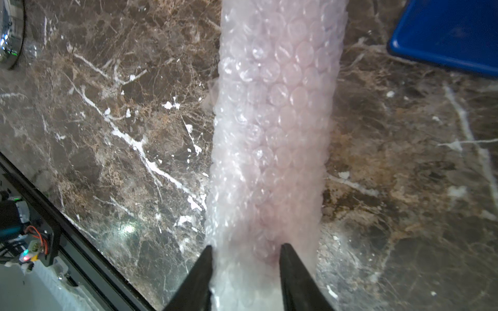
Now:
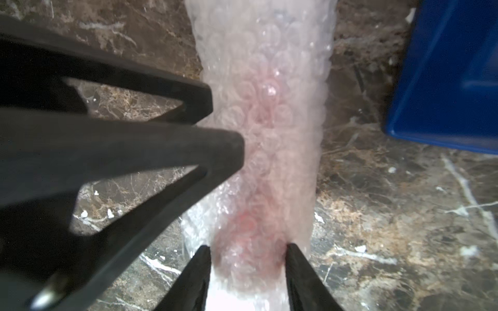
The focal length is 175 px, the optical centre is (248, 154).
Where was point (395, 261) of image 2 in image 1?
[377, 193]
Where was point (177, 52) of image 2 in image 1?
out of view
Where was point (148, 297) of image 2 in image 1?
[137, 200]
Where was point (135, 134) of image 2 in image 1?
moved
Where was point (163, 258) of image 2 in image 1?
[160, 162]
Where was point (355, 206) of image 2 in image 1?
[346, 128]
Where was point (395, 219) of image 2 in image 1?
[384, 147]
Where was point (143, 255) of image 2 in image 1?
[144, 157]
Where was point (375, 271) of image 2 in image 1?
[354, 202]
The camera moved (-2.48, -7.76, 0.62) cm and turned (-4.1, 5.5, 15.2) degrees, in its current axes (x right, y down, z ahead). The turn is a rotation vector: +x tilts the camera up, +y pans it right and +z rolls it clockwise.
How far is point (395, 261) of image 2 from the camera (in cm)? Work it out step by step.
In image 1: (377, 193)
Lens distortion: small, but non-square pixels can throw off triangulation
Depth ≈ 12.4 cm
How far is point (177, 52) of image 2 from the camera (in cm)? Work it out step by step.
In image 1: out of view, so can't triangulate
Depth ≈ 13.4 cm
